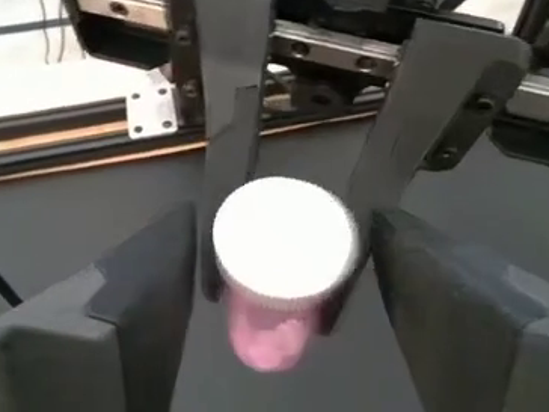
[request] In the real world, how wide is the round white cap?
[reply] approximately 0.028 m
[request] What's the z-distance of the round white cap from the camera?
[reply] approximately 0.094 m
